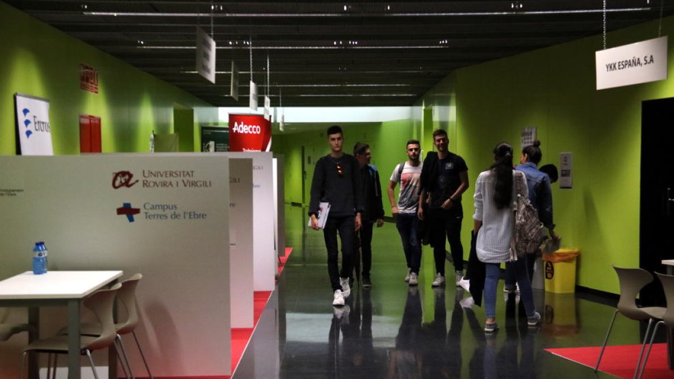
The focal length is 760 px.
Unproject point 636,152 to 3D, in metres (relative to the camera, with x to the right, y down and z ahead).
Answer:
(3.12, -0.39, 7.88)

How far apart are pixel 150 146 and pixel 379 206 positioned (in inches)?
246

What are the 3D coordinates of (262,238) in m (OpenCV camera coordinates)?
(-0.81, 0.54, 8.27)

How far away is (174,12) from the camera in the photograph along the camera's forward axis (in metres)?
7.82

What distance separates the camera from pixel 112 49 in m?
10.5

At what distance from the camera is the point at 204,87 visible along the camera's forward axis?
53.5 ft

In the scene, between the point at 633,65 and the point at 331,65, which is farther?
the point at 331,65

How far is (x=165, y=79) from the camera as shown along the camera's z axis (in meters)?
14.5

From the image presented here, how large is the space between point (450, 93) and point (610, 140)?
15.8 ft

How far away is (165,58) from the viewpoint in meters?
11.5

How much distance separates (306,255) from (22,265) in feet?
25.1

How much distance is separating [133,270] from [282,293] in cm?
361

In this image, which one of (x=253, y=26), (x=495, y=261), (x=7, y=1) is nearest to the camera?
(x=495, y=261)

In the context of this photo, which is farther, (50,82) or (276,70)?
(276,70)

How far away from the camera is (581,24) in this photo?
27.1ft

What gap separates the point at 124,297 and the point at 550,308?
4574 millimetres

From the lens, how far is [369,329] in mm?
6348

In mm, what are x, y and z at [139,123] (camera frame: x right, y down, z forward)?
(-3329, -1105, 12734)

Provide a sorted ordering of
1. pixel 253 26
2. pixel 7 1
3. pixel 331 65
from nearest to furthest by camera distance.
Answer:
pixel 7 1 → pixel 253 26 → pixel 331 65

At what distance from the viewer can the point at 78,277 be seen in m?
4.34

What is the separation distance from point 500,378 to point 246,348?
1.93m

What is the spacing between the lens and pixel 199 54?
709cm

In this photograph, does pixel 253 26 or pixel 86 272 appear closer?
pixel 86 272
